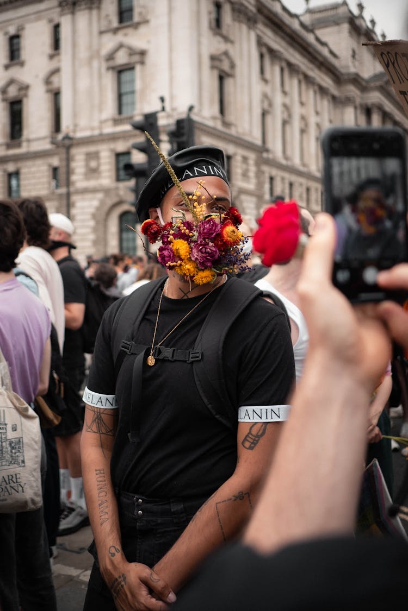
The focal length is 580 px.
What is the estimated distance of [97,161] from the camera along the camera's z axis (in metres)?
31.3

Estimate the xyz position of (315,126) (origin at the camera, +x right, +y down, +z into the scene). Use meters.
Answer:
(8.61, -13.82, 44.50)

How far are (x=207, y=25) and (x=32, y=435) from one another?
1248 inches

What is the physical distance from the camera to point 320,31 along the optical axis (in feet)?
150

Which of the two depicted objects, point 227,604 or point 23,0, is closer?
point 227,604

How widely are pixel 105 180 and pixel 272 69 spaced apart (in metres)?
14.8

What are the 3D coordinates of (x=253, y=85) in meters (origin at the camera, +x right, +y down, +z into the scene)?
(2.97, -13.15, 34.50)

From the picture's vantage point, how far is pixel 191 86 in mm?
28625

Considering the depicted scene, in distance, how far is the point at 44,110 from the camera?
33.6m

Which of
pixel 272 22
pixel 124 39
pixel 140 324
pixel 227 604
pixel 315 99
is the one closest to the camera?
pixel 227 604

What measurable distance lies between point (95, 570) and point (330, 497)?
5.07ft

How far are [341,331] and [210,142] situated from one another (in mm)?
30895

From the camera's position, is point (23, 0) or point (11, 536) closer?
point (11, 536)

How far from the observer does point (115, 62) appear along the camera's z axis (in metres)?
30.6

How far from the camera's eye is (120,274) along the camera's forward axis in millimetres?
14430

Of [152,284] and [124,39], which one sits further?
[124,39]

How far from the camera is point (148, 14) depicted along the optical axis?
97.7ft

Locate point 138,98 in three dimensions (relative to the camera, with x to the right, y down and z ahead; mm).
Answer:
(-3408, -10777, 30047)

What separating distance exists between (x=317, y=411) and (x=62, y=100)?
34.4m

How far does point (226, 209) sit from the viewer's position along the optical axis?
2.12 metres

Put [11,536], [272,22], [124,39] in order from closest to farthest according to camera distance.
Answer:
[11,536] → [124,39] → [272,22]

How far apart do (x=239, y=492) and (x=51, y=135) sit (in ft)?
113

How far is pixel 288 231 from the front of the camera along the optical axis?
83 centimetres
